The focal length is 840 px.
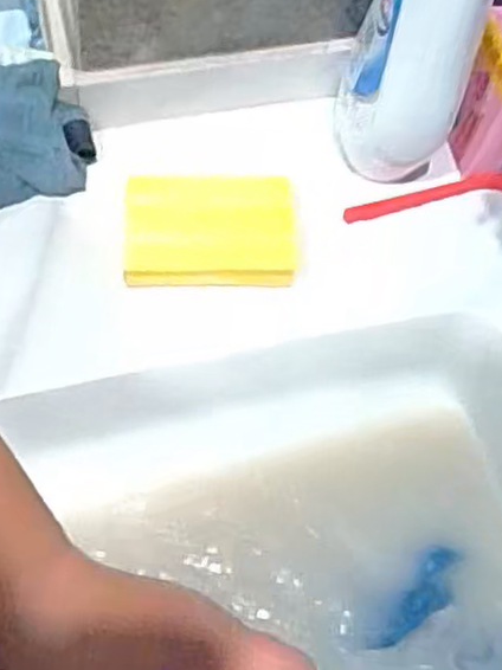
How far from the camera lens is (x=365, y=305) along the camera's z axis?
536 millimetres

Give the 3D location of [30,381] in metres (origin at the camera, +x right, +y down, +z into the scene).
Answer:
(-0.132, 0.027, 0.493)

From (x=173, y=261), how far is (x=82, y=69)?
0.14m

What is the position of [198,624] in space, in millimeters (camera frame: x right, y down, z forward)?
(-21, 106, 320)

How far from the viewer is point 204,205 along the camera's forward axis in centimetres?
52.3

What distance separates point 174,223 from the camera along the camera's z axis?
524 mm

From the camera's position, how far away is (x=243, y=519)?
0.54 m

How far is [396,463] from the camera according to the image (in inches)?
21.68

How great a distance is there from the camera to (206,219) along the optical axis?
20.50 inches

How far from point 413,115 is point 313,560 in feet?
0.94

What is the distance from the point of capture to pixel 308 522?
542 millimetres

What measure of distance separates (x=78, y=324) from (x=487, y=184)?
29.4 centimetres

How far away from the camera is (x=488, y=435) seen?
1.790ft

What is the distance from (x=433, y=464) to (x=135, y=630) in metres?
0.29

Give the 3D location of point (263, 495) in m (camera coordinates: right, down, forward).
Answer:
(0.006, 0.100, 0.544)

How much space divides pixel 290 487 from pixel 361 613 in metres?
0.08

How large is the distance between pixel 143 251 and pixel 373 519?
220 mm

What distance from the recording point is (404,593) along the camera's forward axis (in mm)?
530
